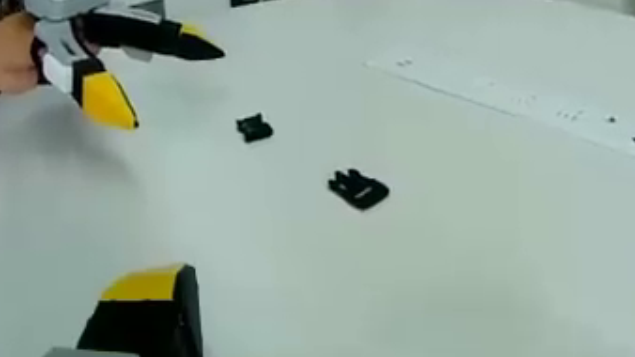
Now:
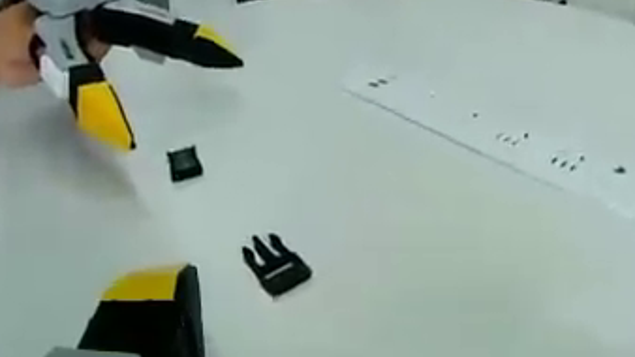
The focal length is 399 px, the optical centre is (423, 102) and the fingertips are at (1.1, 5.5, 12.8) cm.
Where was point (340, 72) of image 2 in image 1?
[343, 62]
